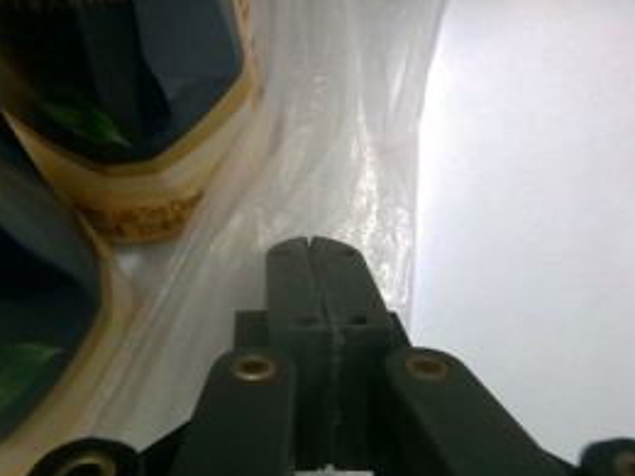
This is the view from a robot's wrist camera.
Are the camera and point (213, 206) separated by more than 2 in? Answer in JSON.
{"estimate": true}
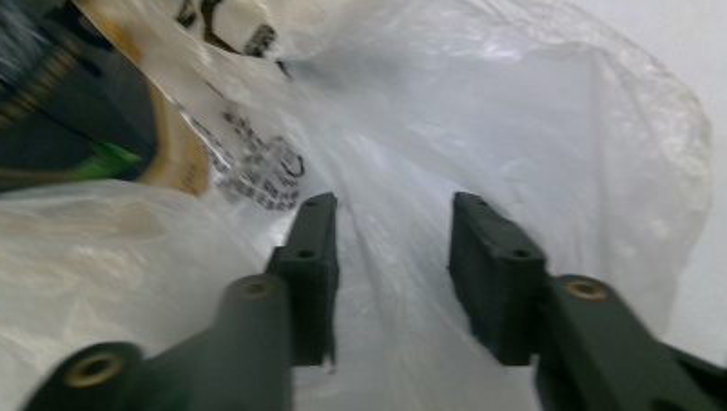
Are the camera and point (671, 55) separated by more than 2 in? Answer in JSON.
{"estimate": true}
